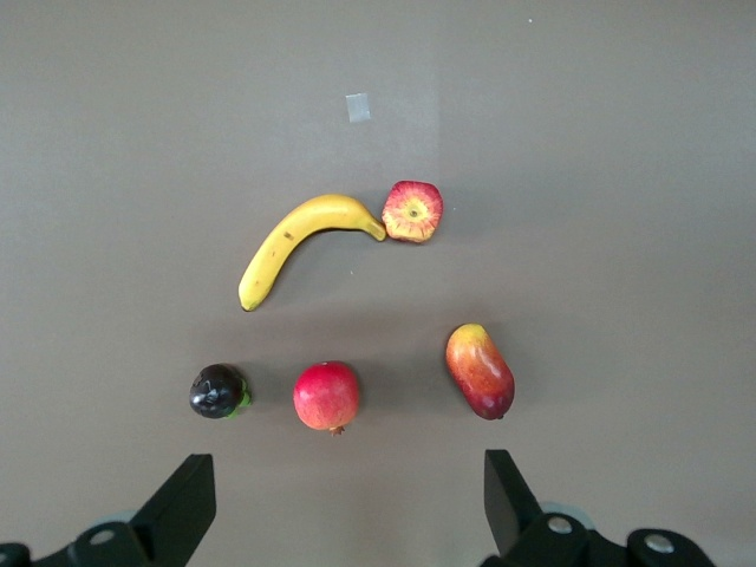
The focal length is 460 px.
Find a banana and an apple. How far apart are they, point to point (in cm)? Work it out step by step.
Banana: at (326, 212), depth ≈ 50.1 cm
Apple: at (414, 209), depth ≈ 48.1 cm
Offset in the image plane ≈ 9.4 cm
Depth offset = 50.1 − 48.1 = 2.0 cm
Total distance = √(offset in the image plane² + depth offset²) = √(9.4² + 2.0²) = 9.6 cm
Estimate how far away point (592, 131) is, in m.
0.531
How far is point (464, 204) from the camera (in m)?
0.543
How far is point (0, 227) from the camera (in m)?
0.536
